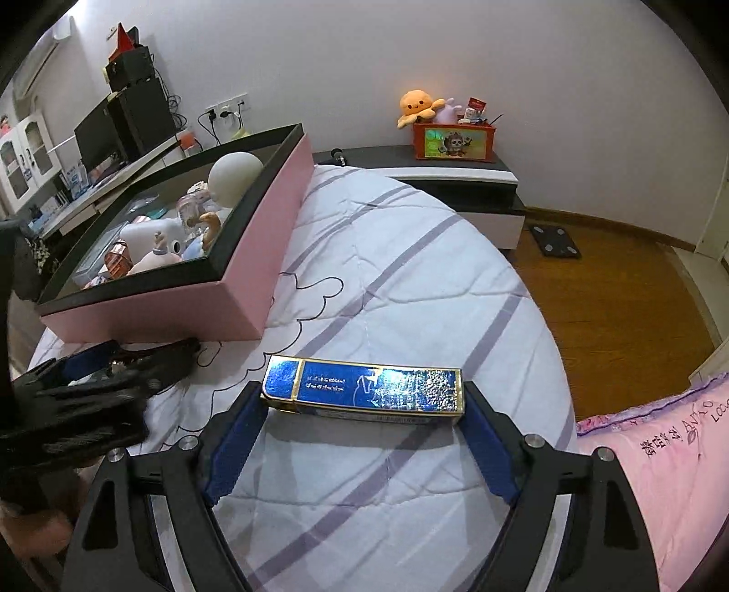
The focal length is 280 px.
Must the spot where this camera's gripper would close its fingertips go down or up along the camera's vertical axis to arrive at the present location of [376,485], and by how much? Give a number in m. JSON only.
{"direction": "down", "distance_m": 0.031}

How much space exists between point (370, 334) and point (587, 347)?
1.109 metres

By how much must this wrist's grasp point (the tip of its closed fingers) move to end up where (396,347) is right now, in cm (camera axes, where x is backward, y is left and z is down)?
(-0.5, -1.7, -2.0)

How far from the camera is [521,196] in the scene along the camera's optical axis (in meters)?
1.244

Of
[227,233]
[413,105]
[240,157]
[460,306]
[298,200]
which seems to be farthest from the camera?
[413,105]

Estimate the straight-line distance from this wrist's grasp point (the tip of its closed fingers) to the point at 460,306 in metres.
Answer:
0.068

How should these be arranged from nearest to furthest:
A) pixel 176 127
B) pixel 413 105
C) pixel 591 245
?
1. pixel 413 105
2. pixel 176 127
3. pixel 591 245

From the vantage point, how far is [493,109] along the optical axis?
921 millimetres

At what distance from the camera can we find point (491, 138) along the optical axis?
85.9 cm

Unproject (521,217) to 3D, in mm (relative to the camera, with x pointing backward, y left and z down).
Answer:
(-937, -646, -378)

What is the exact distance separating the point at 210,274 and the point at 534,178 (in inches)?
62.29

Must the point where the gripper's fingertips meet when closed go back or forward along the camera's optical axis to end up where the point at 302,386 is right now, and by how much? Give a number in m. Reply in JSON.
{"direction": "back", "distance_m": 0.024}

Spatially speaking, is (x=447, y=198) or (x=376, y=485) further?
(x=447, y=198)

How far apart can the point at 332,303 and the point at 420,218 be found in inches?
3.79

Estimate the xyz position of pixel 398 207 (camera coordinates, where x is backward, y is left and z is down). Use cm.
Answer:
(-20.8, -3.1, -8.2)

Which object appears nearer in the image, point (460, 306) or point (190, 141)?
point (460, 306)

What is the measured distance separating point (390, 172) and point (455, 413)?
0.999m

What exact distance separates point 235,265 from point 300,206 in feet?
0.406

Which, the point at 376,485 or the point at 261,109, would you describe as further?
the point at 261,109

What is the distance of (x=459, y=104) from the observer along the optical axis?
934 millimetres

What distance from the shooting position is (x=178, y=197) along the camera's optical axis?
0.990ft

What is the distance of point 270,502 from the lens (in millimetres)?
94

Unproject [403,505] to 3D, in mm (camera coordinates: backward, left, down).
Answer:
(-89, -17, 74)

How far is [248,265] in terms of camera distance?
140mm

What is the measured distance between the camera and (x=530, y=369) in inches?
4.57

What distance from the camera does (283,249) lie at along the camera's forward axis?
0.188 m

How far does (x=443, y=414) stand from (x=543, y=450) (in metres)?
0.041
